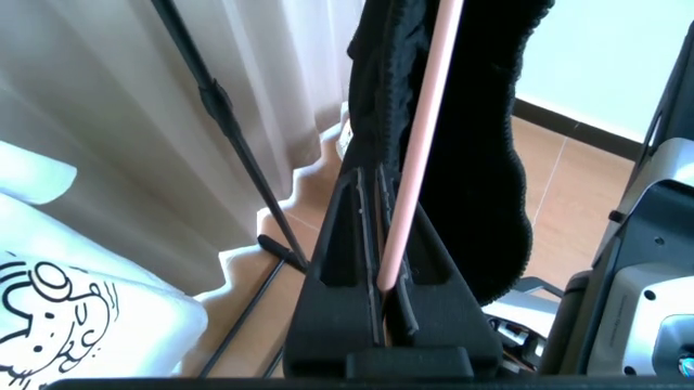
The spot at (596,77) is how far from the camera? Use a full sentence.
The distance between the camera and the spot at (596,77) comes out to 1.21m.

The spot at (333,105) is how far from the camera? Use a full sentence.
The distance between the camera and the spot at (333,105) comes out to 1.32m.

The spot at (585,178) is how far from the camera? Use a full sentence.
The distance between the camera and the spot at (585,178) comes out to 1.35m.

The spot at (254,215) is how far from the camera? Use a full sentence.
The distance between the camera and the spot at (254,215) comes out to 1.23m.

The spot at (235,20) is how far from the camera? Use a full sentence.
The distance between the camera and the spot at (235,20) comes out to 0.72m.

The spot at (544,207) is how far from the camera? Use a full sentence.
The distance between the camera and the spot at (544,207) comes out to 1.29m.

What distance is the spot at (283,247) from the camera at? Use a full sentence.
Looking through the camera, the spot at (283,247) is about 1.25m away.

